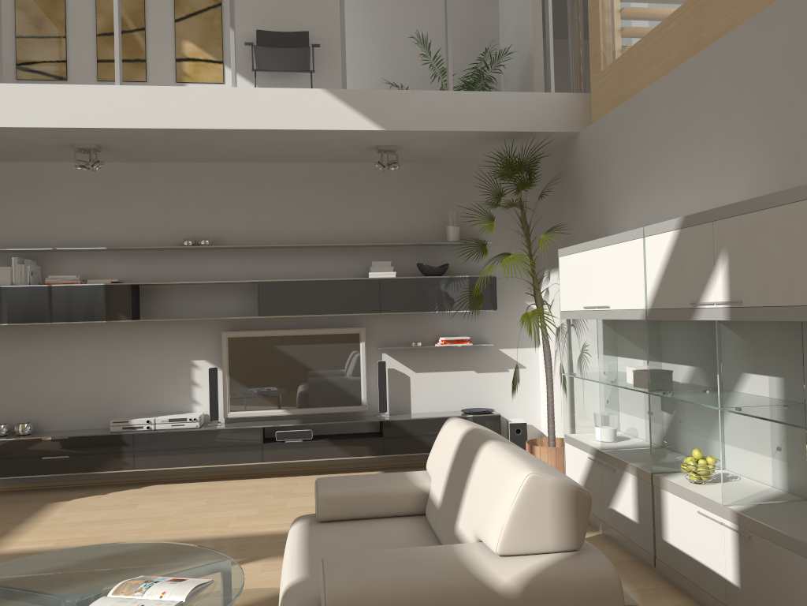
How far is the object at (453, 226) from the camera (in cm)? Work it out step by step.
Edge pixels: (452, 210), (453, 242)
Physical size ≈ 27.9 cm
Apparent size = √((453 − 452)² + (242 − 210)²) = 32 px
Focal length ≈ 700 px
Depth = focal length × physical size / apparent size = 700 × 27.9 / 32 = 610.3 cm
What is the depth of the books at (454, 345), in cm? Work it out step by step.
Edge pixels: (435, 345), (472, 344)
Physical size ≈ 32.8 cm
Apparent size = √((472 − 435)² + (345 − 344)²) = 37 px
Depth = focal length × physical size / apparent size = 700 × 32.8 / 37 = 620.5 cm
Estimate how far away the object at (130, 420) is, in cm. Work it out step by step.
Edge pixels: (110, 420), (155, 419)
Physical size ≈ 36.7 cm
Apparent size = √((155 − 110)² + (420 − 419)²) = 45 px
Depth = focal length × physical size / apparent size = 700 × 36.7 / 45 = 570.9 cm
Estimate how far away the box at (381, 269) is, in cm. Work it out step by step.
Edge pixels: (369, 269), (393, 268)
Physical size ≈ 20.6 cm
Apparent size = √((393 − 369)² + (269 − 268)²) = 24 px
Depth = focal length × physical size / apparent size = 700 × 20.6 / 24 = 600.8 cm
